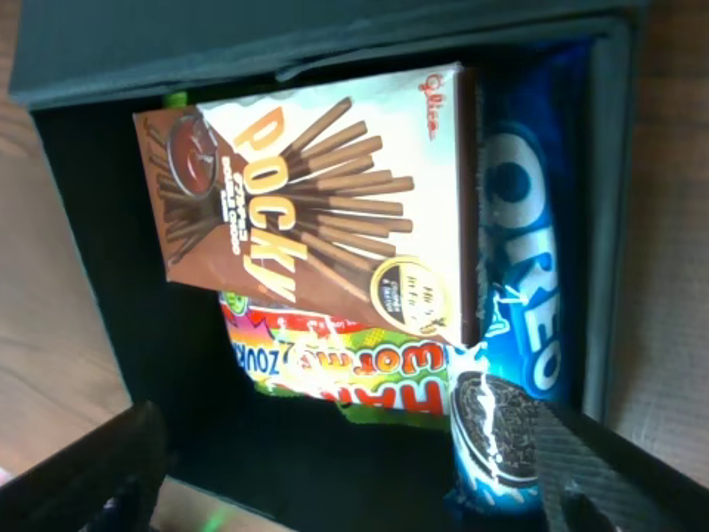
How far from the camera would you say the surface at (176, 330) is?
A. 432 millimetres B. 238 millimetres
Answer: B. 238 millimetres
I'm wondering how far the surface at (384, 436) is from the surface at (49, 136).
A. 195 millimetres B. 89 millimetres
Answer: A. 195 millimetres
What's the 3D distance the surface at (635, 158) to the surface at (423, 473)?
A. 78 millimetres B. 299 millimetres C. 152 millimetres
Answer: C. 152 millimetres
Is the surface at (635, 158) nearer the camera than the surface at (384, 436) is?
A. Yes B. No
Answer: A. Yes
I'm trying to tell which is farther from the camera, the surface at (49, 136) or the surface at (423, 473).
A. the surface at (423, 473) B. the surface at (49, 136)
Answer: A. the surface at (423, 473)
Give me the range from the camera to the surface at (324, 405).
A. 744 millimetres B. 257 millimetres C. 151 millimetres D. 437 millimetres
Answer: B. 257 millimetres
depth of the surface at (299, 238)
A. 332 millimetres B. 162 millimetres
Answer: B. 162 millimetres
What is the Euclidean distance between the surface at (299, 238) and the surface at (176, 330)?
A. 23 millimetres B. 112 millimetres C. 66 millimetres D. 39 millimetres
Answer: B. 112 millimetres
